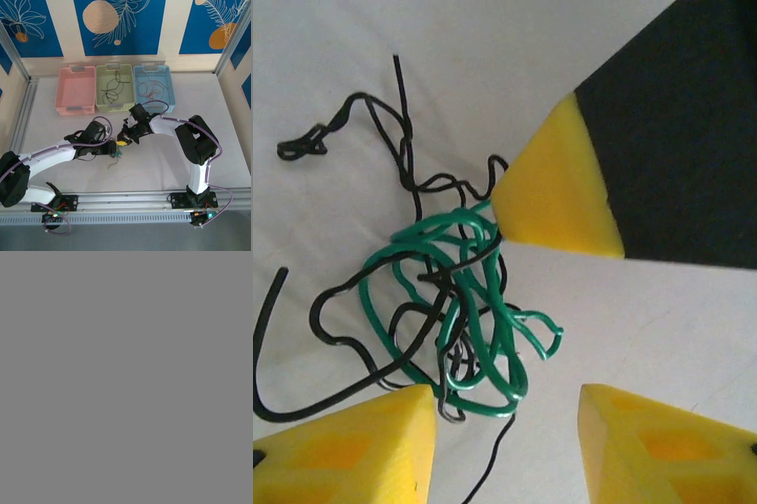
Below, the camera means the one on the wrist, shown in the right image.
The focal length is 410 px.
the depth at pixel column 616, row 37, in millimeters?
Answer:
roughly 187 millimeters
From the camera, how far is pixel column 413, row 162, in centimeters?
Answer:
roughly 14.6 centimeters
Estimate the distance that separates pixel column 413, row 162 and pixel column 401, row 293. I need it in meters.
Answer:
roughly 0.047 meters
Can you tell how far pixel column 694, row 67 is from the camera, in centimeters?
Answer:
roughly 6.6 centimeters
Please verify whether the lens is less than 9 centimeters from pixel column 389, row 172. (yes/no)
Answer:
no
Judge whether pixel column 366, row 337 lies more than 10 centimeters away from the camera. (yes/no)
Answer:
yes
